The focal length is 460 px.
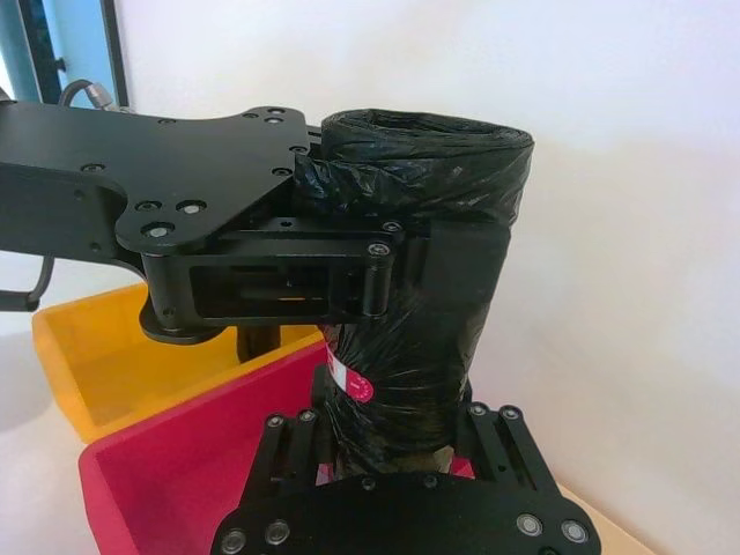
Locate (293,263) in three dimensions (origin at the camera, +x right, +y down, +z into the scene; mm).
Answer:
(-16, -3, 98)

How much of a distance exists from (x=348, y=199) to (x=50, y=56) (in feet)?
5.467

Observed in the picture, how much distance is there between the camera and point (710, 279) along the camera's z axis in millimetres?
217

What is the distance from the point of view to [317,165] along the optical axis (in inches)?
4.19

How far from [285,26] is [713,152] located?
0.353 metres

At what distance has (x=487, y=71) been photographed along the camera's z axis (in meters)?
0.273

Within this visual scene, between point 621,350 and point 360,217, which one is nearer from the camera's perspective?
point 360,217

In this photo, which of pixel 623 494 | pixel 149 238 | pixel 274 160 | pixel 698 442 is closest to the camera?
pixel 149 238

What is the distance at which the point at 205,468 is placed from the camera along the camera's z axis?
1.198 feet

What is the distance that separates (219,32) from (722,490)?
58.5cm

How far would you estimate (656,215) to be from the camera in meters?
0.226

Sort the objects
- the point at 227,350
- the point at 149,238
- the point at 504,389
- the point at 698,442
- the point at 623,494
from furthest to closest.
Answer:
the point at 227,350, the point at 504,389, the point at 623,494, the point at 698,442, the point at 149,238

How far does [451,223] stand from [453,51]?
22.9 centimetres

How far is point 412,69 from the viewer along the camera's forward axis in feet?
1.035

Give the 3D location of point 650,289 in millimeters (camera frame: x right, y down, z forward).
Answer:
(150, 6, 239)

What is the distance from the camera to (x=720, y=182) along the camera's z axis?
203mm

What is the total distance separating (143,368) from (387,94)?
358 millimetres

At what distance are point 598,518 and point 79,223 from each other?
0.322 metres

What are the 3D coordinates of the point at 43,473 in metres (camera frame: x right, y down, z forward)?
(-0.256, 0.155, 0.356)

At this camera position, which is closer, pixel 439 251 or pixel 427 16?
pixel 439 251

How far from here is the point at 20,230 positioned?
10.5 cm

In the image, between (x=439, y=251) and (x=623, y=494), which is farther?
(x=623, y=494)

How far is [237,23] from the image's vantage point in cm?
46.7
